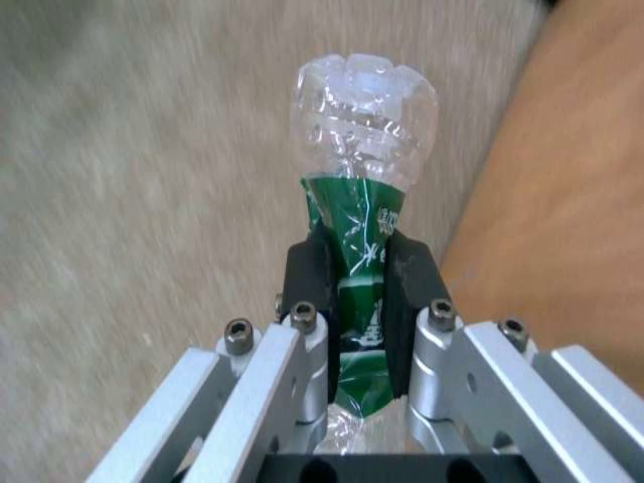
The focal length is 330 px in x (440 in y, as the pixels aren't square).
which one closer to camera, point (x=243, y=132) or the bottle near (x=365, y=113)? The bottle near (x=365, y=113)
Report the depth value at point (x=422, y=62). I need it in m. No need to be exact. 0.38 m
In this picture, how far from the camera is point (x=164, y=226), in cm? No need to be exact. 34 cm
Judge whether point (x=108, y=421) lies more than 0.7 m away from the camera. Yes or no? No
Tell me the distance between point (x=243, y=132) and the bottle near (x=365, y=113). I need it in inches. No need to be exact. 11 in
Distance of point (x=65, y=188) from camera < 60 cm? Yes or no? Yes
